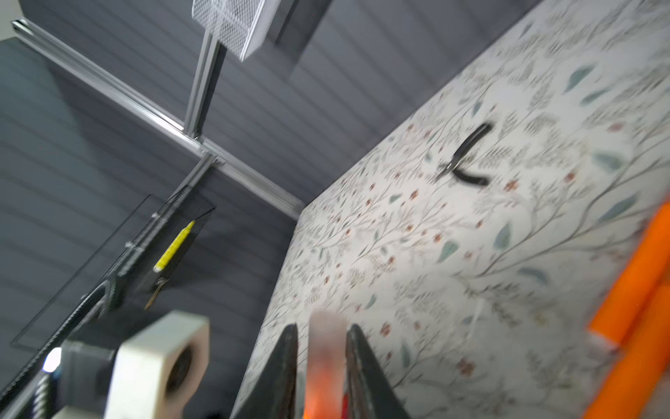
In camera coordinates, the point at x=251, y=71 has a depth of 60.4 cm.
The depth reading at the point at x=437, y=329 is 24.6 cm.
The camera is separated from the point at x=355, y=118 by 63.1 cm.
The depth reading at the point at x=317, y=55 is 54.1 cm.
